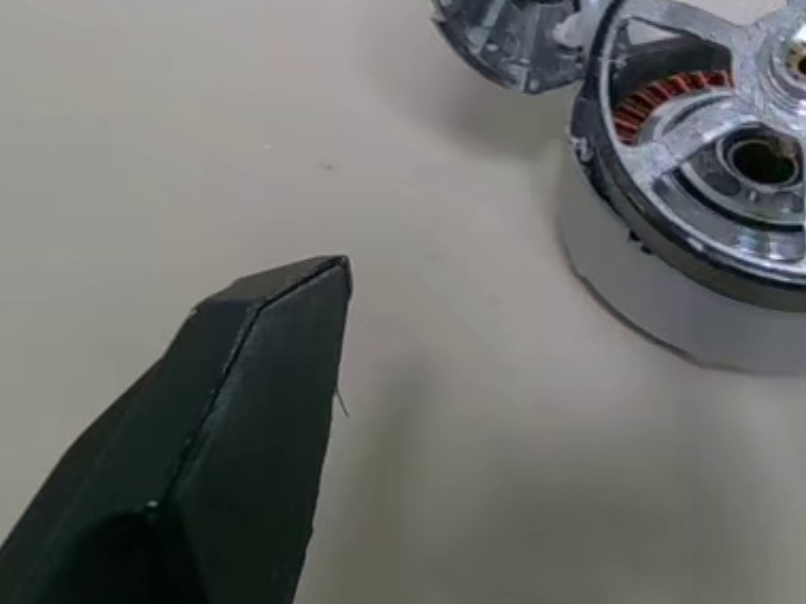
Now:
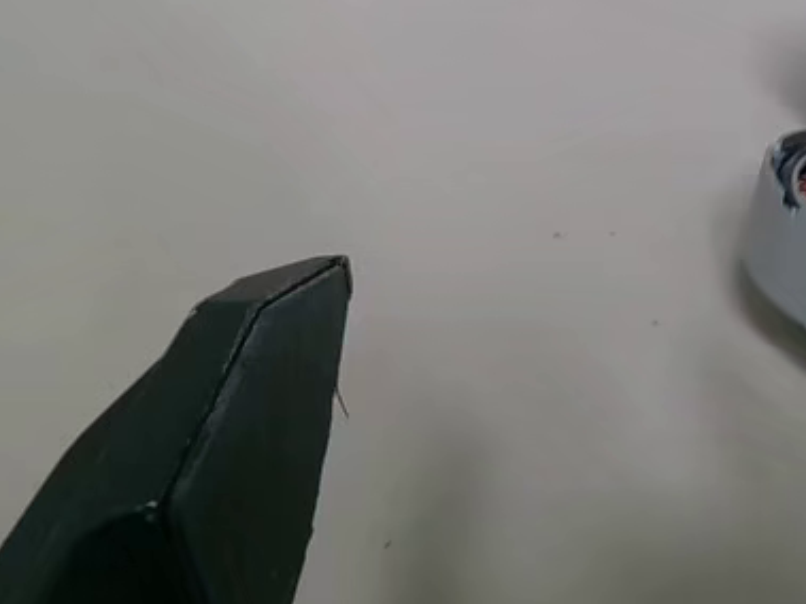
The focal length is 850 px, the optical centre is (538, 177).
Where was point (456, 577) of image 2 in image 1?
hidden
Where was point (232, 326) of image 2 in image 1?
on the gripper
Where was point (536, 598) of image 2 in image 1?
[353, 576]
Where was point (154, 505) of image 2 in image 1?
on the gripper
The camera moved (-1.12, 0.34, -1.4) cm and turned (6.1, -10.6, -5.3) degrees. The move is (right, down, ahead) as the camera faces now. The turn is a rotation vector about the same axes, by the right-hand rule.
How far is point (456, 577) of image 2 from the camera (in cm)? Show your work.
Same point in image 1: hidden, so can't triangulate
Estimated depth ≈ 14.5 cm
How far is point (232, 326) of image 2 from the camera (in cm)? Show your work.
Same point in image 1: it moves with the camera, so can't triangulate
Estimated depth ≈ 7.6 cm
